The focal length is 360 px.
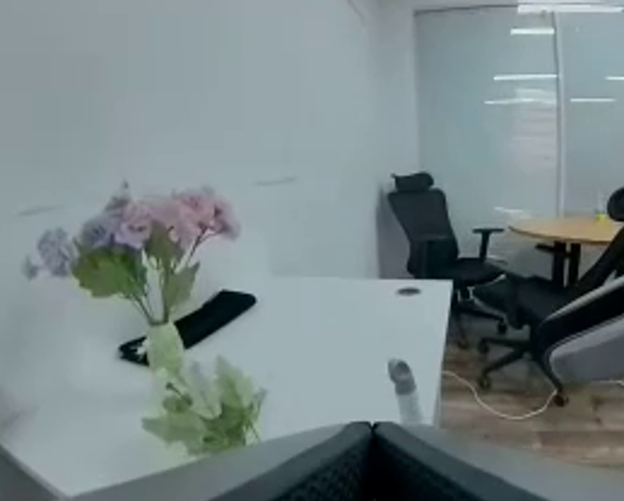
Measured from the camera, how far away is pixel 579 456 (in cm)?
105.5

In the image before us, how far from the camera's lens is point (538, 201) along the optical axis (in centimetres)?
235.5

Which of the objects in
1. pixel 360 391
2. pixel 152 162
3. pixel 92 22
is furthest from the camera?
pixel 152 162

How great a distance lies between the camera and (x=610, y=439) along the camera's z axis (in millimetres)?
1082

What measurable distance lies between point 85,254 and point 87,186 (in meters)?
0.252

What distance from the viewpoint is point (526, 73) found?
2198 mm

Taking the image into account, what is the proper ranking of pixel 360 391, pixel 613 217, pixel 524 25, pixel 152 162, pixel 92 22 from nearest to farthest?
pixel 360 391, pixel 92 22, pixel 152 162, pixel 613 217, pixel 524 25

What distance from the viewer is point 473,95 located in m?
2.393

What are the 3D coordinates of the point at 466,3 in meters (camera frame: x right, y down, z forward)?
(1.102, -1.875, 2.246)

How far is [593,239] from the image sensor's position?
4.804ft

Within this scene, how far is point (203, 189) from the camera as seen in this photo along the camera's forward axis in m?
0.537

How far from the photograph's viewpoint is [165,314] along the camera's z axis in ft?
1.744

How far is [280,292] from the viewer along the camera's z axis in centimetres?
104.0

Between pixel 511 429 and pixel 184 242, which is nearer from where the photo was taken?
pixel 184 242

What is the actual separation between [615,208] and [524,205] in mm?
1366

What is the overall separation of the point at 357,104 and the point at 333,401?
1931 millimetres

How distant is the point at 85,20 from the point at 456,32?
8.565 feet

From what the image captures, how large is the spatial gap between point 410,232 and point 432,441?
7.802 feet

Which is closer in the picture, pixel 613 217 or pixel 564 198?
pixel 613 217

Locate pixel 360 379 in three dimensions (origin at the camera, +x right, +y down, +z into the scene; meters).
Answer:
(0.074, 0.208, 0.562)

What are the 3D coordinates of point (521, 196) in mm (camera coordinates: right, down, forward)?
(1547, -407, 2400)

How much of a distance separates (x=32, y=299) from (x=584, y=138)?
3020 millimetres

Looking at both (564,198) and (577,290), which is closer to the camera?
(577,290)
